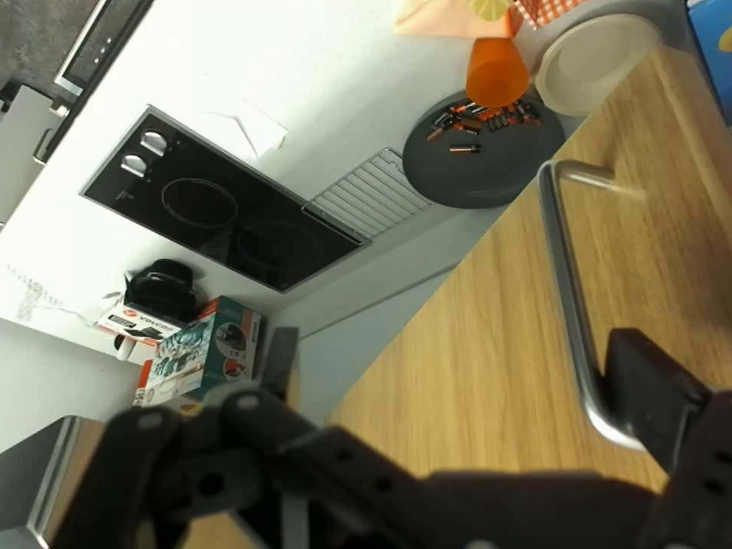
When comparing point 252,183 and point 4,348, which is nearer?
point 252,183

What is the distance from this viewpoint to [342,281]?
1.275 metres

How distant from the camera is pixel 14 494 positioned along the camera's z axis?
1.339 ft

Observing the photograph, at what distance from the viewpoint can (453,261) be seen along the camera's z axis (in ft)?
3.479

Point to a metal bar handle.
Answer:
[565,283]

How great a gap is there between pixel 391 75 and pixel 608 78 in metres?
0.315

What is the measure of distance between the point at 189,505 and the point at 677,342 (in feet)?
0.443

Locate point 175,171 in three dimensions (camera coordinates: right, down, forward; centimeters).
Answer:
(-34.9, -18.8, 100.9)

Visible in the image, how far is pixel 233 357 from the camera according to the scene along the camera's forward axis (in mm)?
1314

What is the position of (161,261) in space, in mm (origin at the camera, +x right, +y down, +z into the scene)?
(-464, -30, 1245)

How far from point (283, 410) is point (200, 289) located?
50.78 inches

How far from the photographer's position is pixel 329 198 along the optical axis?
106.3 centimetres

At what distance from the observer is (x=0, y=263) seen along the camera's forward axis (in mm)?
1279

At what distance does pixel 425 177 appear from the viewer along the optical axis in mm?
979

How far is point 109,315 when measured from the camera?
137.5 centimetres

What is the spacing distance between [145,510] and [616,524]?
7.2 centimetres

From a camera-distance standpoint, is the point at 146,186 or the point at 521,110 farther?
the point at 146,186

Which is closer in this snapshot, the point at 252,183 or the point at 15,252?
the point at 252,183
